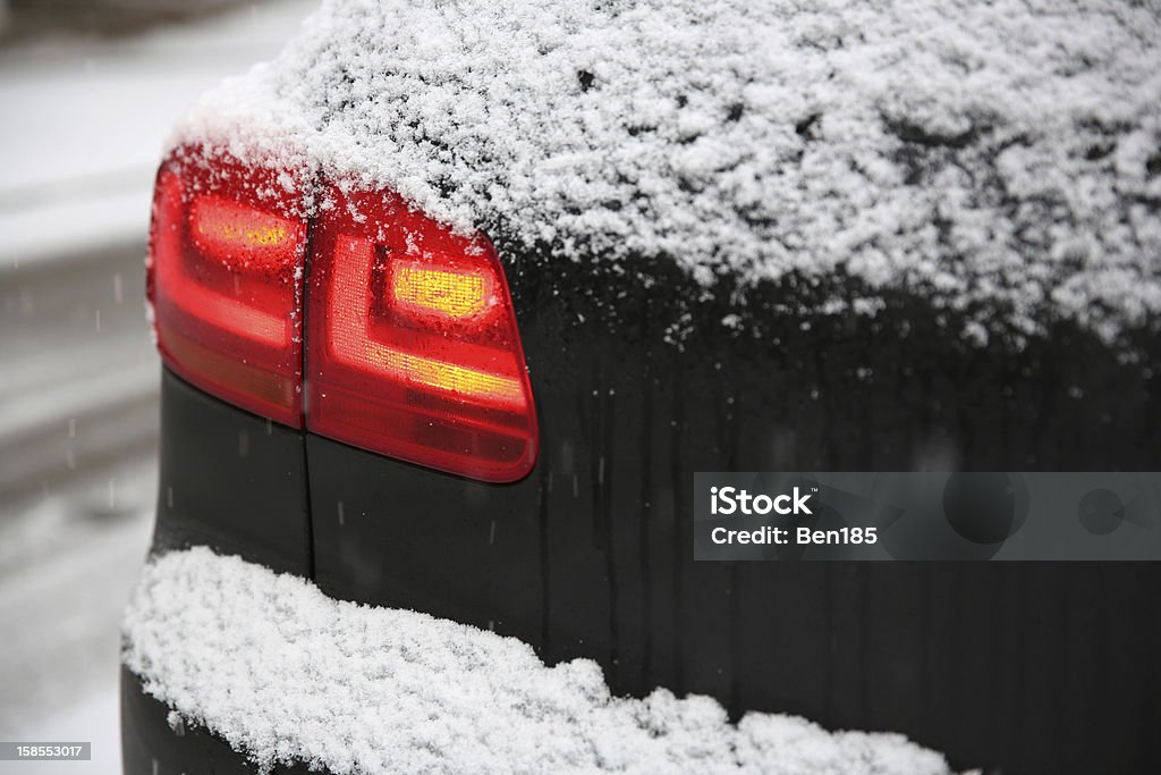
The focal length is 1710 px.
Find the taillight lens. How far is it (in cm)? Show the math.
Location: (414, 342)
Opposite edges: (330, 186), (492, 481)
Apparent size = √((492 − 330)² + (481 − 186)²) = 337 px
True size ≈ 25.0 cm
Depth = focal length × true size / apparent size = 1710 × 25.0 / 337 = 126.9 cm
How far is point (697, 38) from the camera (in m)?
1.19
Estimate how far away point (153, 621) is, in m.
1.45
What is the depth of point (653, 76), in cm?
119.2
